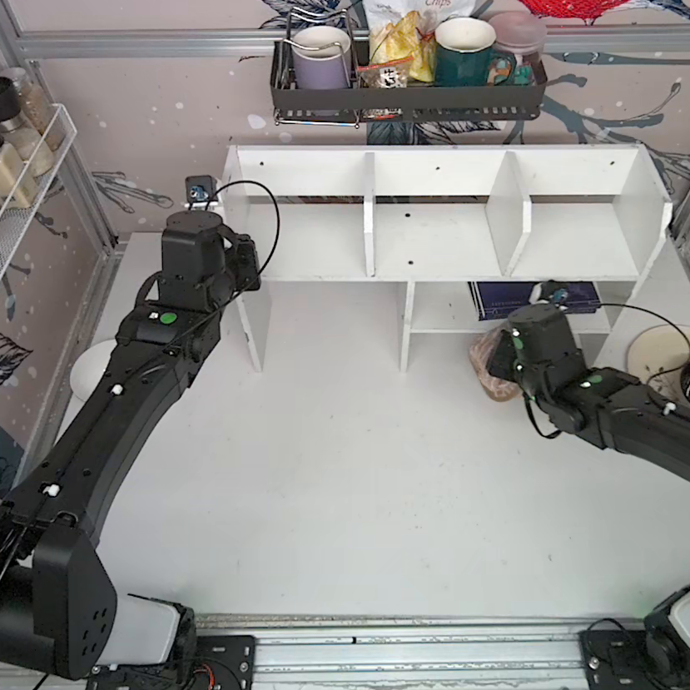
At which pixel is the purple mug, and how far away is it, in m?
(320, 60), 0.819 m
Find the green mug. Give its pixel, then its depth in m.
(464, 49), 0.809 m
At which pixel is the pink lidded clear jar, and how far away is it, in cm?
(522, 34), 86.3 cm
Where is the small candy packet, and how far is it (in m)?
(393, 74), 0.859 m
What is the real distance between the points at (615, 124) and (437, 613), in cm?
88.3
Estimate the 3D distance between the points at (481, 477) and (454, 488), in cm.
4.5
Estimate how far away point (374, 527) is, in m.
0.86
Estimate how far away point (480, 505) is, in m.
0.88
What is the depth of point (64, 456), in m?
0.46
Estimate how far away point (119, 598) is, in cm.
47.6
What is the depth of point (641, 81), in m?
1.06
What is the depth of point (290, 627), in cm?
79.5
